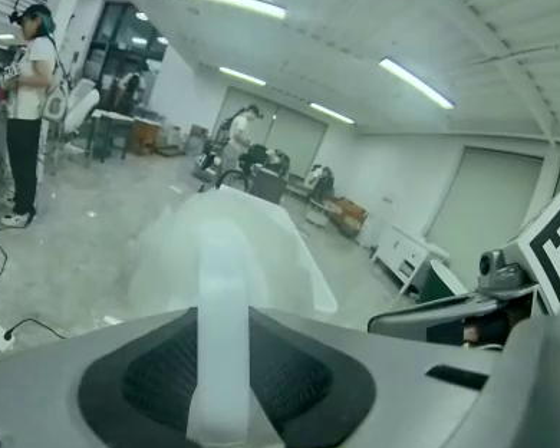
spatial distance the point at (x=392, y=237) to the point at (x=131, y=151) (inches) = 209.9
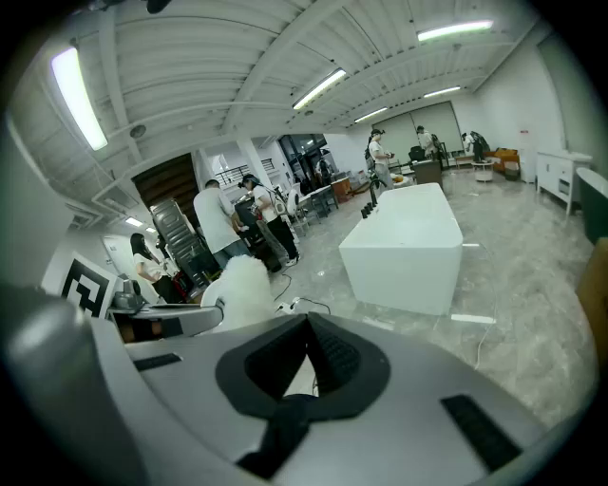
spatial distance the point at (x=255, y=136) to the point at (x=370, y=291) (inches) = 147.2
